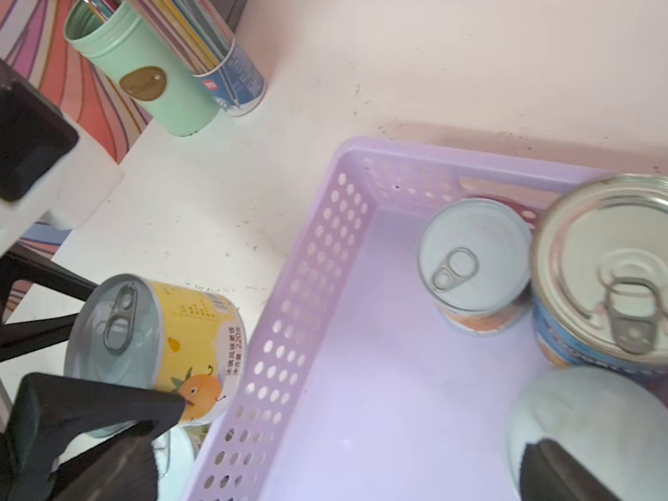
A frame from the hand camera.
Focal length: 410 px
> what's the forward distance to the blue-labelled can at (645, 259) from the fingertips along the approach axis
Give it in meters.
0.102
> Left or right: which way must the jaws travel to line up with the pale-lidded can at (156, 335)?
left
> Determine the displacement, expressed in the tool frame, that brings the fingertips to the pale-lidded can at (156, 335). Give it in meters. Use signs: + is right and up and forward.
[-0.097, -0.048, +0.100]
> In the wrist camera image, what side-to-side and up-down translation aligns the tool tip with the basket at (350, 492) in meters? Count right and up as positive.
[+0.002, -0.202]
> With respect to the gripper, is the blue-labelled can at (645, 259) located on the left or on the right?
right
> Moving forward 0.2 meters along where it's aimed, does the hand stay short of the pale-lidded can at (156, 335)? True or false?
false
